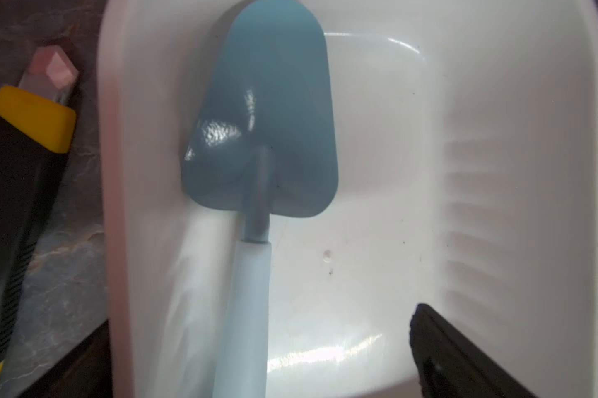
Determine the axial distance between the fingertips and the shovel. 2.0 inches.
Do the fingers need to come up or go down in the wrist cam's view to aim at the shovel? Up.
I need to line up with the shovel. How far sideways? Left by 0.2 inches.
